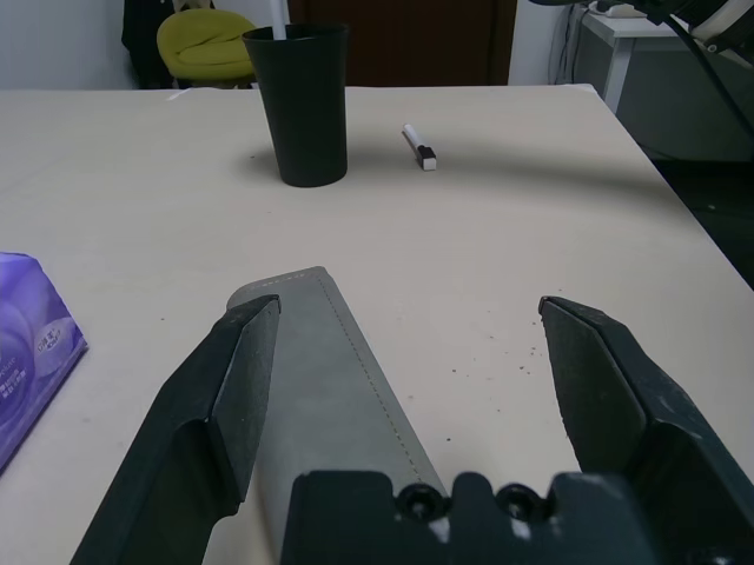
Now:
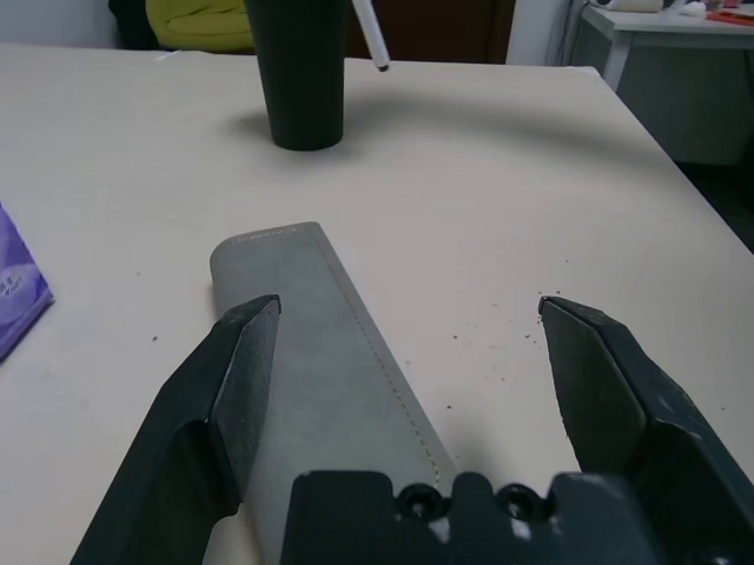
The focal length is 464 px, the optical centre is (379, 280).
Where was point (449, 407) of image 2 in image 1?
[448, 440]
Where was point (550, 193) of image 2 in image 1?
[546, 220]
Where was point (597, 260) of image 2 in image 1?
[590, 288]
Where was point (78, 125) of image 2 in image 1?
[100, 171]
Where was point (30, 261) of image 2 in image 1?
[67, 315]
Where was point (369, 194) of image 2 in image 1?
[373, 230]
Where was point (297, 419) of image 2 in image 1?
[309, 459]
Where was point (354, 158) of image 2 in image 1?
[358, 192]
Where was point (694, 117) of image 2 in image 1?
[702, 116]
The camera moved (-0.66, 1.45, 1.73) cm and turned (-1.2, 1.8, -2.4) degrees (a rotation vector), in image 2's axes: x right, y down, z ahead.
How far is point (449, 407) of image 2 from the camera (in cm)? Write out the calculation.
Same point in image 1: (448, 440)
Lens distortion: small
Without the rotation = (448, 440) rotated by (1.2, -1.8, 2.4) degrees = (426, 431)
Disparity in y = 431 - 407 = 24 px
Pixels from centre = 431 - 280 = 151 px
Depth = (focal length * move down - pixels from centre * move ahead) / disparity = (464 * 1.45 - 151 * 1.73) / 24 = (672.8 - 261.23) / 24 = 411.57 / 24 = 17.1 cm
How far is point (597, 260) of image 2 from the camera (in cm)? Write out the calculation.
Same point in image 1: (590, 288)
Lens distortion: small
Without the rotation = (590, 288) rotated by (1.2, -1.8, 2.4) degrees = (572, 287)
Disparity in y = 287 - 260 = 27 px
Pixels from centre = 287 - 280 = 7 px
Depth = (focal length * move down - pixels from centre * move ahead) / disparity = (464 * 1.45 - 7 * 1.73) / 27 = (672.8 - 12.11) / 27 = 660.69 / 27 = 24.5 cm
